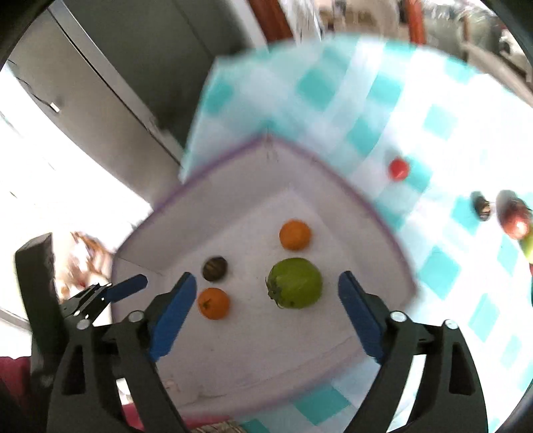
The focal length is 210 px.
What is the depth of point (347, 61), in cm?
27.9
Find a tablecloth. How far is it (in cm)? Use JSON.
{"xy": [373, 100], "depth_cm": 28.5}
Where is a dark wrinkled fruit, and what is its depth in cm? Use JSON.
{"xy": [215, 268], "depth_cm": 30.1}
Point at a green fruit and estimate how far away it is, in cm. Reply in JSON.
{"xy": [295, 282], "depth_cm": 21.3}
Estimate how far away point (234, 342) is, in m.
0.25
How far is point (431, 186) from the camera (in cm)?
24.7
